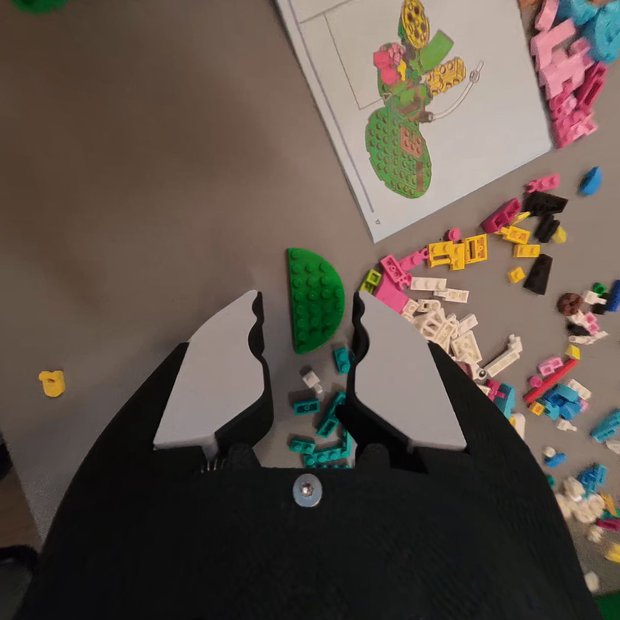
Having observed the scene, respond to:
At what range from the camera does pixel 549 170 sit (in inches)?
6.52

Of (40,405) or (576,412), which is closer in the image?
(40,405)

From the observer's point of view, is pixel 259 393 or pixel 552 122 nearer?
pixel 259 393

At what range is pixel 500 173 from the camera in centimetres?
16.0

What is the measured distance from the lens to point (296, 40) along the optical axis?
0.13 metres

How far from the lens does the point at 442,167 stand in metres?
0.15

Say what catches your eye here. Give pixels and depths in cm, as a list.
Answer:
- open instruction booklet [453,100]: 14.7 cm
- green half-round plate [315,298]: 15.3 cm
- loose bricks [442,322]: 16.3 cm

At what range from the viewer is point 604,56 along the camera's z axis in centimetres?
14.8

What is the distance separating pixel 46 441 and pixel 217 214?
0.16 meters

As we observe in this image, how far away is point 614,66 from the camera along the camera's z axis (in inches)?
6.24

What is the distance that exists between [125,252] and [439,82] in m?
0.20

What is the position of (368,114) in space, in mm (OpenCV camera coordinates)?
(32, -107, 142)

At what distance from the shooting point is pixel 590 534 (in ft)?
0.77

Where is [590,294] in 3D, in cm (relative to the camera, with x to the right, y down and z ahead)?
(19.9, -1.1, 18.4)

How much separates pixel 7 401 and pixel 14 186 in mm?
113

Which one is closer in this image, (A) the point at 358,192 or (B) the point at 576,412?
(A) the point at 358,192

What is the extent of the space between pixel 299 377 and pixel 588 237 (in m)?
0.22

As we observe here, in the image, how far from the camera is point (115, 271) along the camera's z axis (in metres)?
0.14
